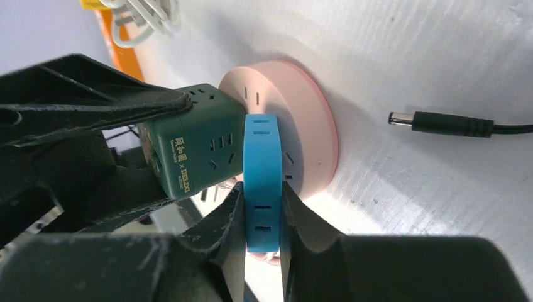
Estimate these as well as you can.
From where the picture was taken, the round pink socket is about fifteen centimetres away.
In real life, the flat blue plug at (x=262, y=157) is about seven centimetres long.
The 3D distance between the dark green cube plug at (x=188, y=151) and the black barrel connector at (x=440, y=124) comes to thirteen centimetres.
